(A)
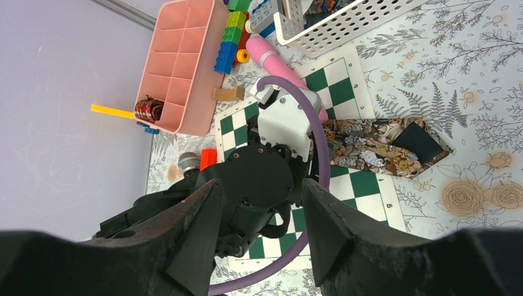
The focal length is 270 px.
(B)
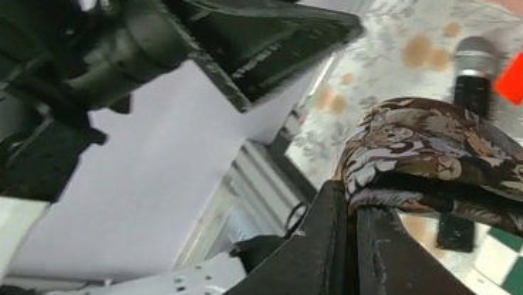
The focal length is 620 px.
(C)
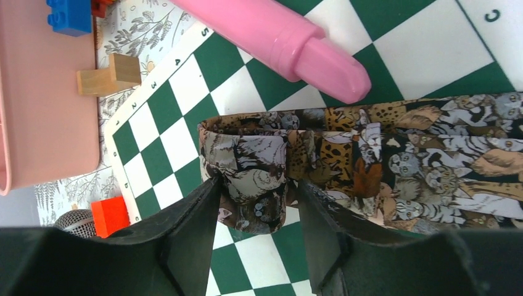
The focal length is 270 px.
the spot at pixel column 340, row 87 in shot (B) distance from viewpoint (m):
0.846
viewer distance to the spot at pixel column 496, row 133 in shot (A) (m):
0.303
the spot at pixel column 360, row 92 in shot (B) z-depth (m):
0.813
